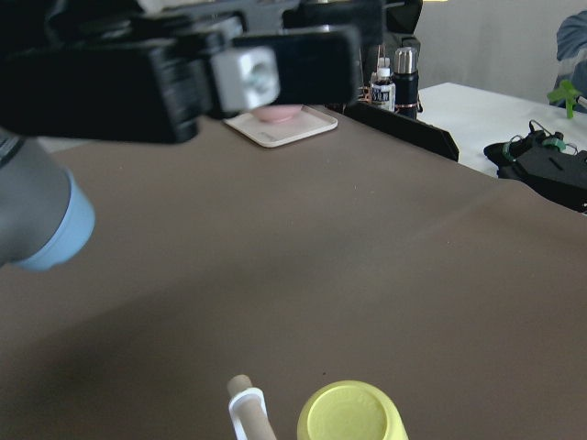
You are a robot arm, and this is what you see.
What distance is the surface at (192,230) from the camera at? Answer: 28.1 inches
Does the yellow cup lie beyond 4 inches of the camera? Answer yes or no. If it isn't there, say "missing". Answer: Yes
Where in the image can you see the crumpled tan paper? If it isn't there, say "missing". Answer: missing
